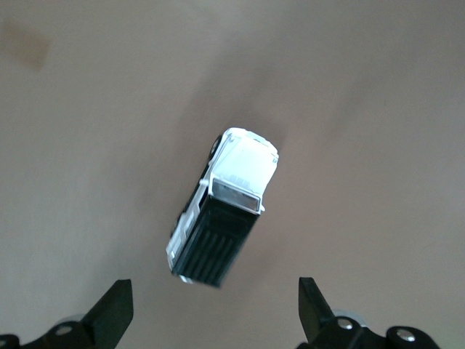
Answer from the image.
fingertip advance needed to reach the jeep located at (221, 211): 5 cm
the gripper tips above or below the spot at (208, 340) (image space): above
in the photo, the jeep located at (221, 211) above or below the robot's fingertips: above
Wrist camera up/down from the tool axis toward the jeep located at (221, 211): up
